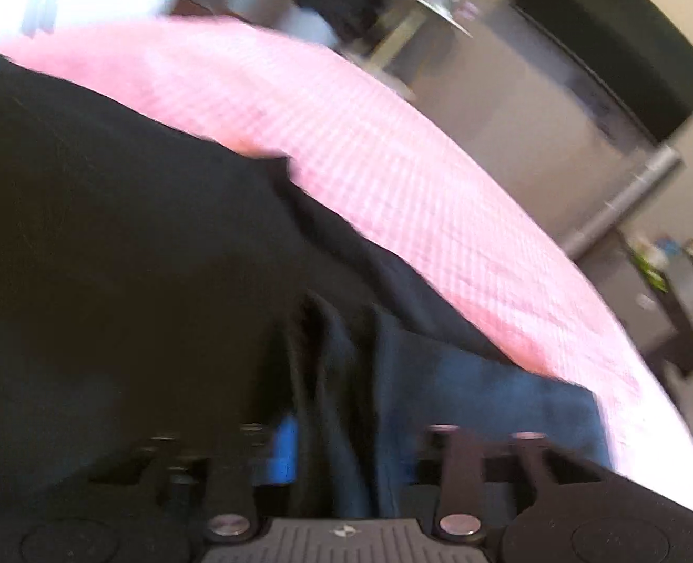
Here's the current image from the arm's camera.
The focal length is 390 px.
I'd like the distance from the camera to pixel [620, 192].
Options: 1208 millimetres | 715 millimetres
1208 millimetres
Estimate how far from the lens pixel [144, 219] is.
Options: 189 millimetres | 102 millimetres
189 millimetres
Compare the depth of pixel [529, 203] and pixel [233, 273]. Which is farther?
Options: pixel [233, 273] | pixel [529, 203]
pixel [529, 203]
